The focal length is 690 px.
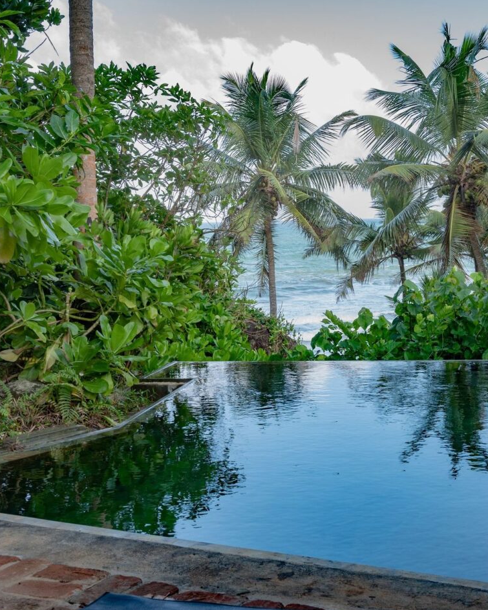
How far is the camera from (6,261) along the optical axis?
314 cm

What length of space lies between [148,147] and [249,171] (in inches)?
560

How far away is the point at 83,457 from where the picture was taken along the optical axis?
3.32 m

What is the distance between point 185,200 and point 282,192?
39.4ft

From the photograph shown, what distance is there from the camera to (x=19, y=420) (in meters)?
3.72

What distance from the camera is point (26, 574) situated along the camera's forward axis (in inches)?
75.7

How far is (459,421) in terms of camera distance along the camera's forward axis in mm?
3706

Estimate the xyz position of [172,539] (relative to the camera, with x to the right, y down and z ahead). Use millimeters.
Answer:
(-222, 731, 2150)

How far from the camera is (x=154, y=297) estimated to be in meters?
4.56

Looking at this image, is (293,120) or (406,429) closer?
(406,429)

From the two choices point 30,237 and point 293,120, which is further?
point 293,120

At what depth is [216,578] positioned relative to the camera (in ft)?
6.08

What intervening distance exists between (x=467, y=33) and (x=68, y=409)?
1911cm

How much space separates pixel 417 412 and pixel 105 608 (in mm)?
2658

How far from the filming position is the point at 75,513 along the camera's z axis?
2.56 meters

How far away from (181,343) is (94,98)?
11.2ft

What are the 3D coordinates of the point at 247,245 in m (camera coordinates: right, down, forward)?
(0.10, -1.88, 21.68)

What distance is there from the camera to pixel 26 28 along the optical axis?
704 cm

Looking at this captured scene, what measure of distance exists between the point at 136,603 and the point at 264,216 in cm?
2000

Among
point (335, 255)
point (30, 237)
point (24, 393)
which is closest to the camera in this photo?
point (30, 237)

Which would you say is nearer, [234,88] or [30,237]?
[30,237]

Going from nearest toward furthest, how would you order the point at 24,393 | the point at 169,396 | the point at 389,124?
the point at 24,393 → the point at 169,396 → the point at 389,124

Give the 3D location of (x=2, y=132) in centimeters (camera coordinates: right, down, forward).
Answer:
(-145, -103, 410)
